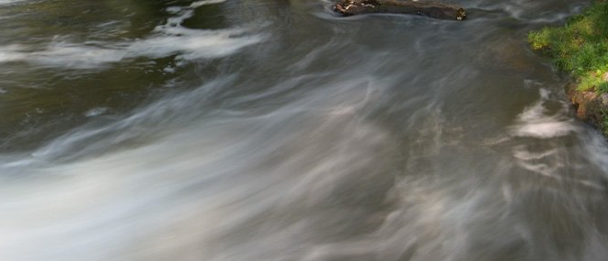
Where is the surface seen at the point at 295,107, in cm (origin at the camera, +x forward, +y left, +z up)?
(815, 12, 29)

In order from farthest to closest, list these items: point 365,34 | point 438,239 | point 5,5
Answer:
1. point 5,5
2. point 365,34
3. point 438,239

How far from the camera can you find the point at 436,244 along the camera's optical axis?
510 centimetres

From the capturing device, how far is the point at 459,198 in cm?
579

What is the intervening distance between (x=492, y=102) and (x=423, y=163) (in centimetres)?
203

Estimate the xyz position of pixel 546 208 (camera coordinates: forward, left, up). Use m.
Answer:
(5.72, -2.04, -0.65)

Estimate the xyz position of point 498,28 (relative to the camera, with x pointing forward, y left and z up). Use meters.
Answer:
(11.76, -3.45, 1.86)

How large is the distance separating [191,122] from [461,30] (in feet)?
20.1

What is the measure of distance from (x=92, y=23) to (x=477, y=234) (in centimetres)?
989

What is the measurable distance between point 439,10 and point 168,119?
7069mm

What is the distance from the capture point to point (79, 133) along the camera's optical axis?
6844mm

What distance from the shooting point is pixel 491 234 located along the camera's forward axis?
5.30 meters

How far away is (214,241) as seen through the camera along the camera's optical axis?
5074 millimetres

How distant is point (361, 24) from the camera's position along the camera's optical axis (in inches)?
488

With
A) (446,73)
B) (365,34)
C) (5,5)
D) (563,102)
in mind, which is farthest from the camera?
(5,5)

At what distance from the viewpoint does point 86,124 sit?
7.13 meters

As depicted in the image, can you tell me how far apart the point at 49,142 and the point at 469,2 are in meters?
10.5

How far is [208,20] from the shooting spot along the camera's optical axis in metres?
13.0

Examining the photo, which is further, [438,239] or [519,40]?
[519,40]

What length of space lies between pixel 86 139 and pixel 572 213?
4.76 m

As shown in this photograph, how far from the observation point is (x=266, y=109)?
8134 mm

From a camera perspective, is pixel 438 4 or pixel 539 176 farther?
pixel 438 4

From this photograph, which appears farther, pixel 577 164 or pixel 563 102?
pixel 563 102
